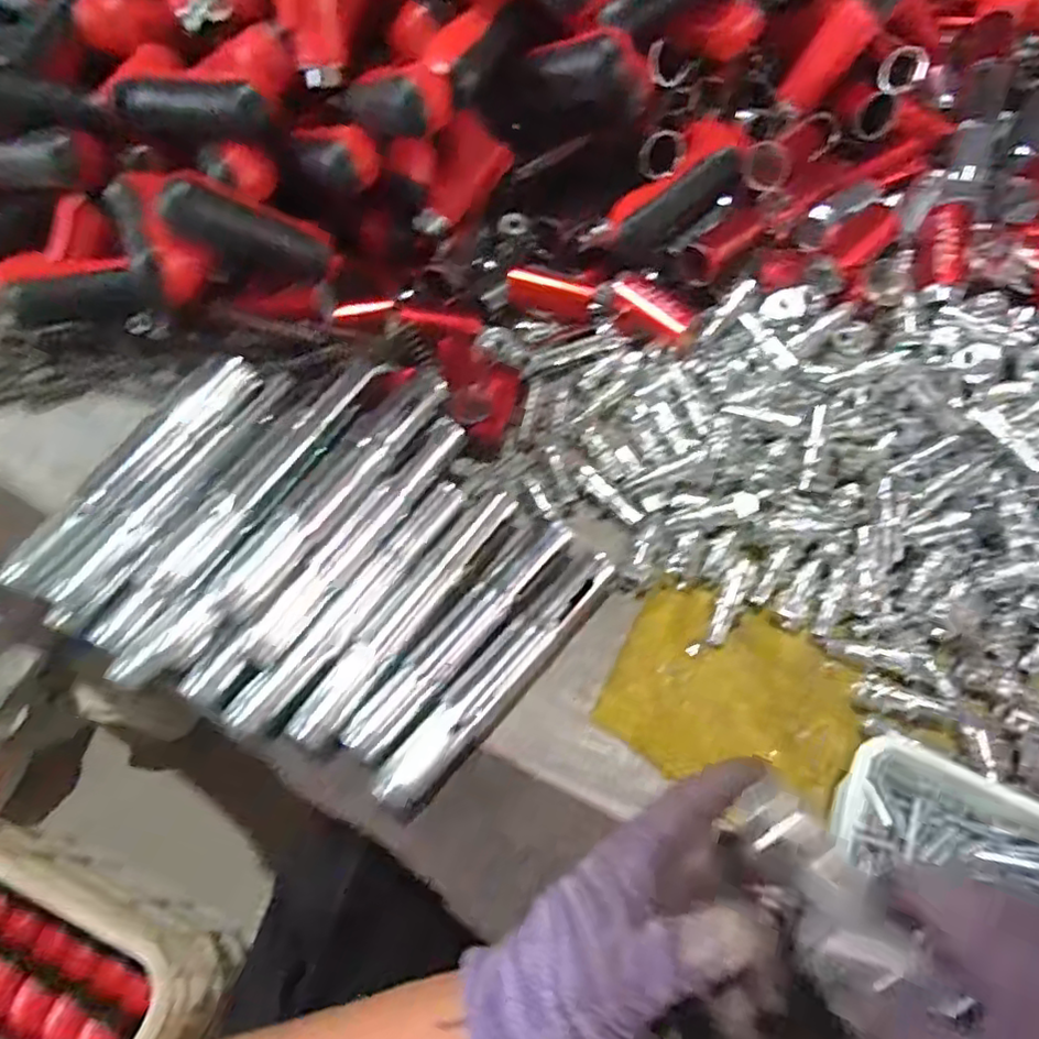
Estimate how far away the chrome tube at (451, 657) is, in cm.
38.8
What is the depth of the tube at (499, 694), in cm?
37.8
